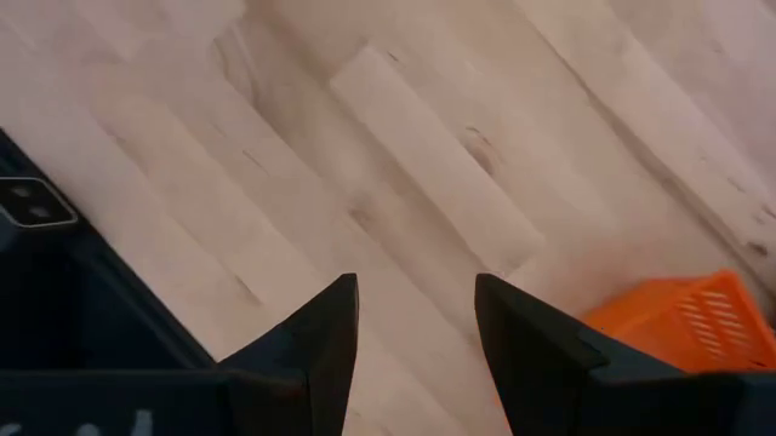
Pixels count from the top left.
**Give the lateral move that would center the gripper on the orange basket @ (x=688, y=320). (Unit: millimetres)**
Right by 179 mm.

**Along the gripper's pointing direction, how far is the fingertip plane from the orange basket @ (x=688, y=320), in millimetres?**
Approx. 112 mm.

